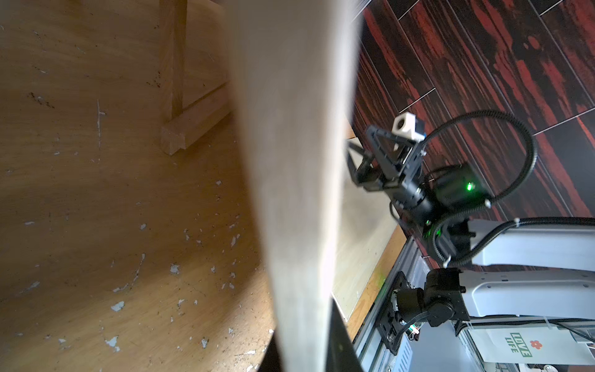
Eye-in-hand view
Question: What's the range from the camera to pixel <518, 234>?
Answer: 31.3 centimeters

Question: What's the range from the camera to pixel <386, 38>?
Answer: 62.6 centimeters

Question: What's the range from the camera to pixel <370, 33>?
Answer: 64.6 centimeters

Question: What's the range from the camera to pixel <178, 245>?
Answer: 23.4 centimeters

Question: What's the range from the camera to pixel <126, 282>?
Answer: 19.3 centimeters

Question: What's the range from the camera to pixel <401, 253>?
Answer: 61.9 centimeters

